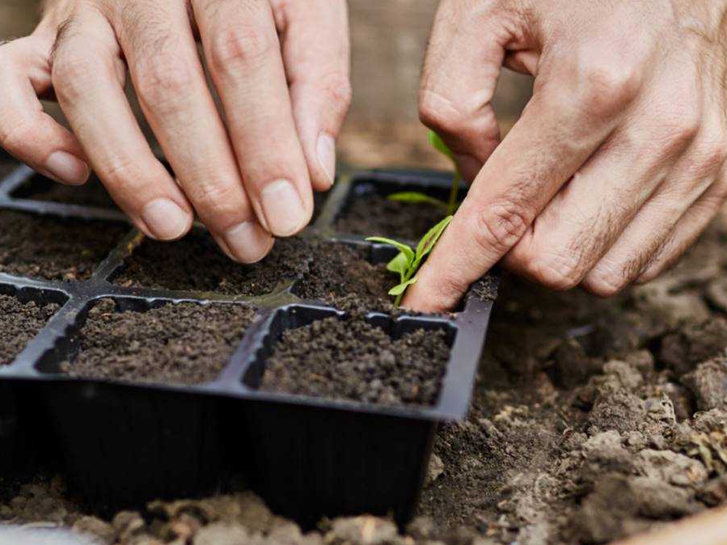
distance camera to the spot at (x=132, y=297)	41.0 centimetres
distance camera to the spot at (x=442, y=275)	40.3 centimetres
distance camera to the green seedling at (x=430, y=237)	42.0 centimetres
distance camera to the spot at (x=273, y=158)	38.3 centimetres
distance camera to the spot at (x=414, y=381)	37.3 centimetres
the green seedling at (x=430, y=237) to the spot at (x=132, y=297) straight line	8.2 centimetres
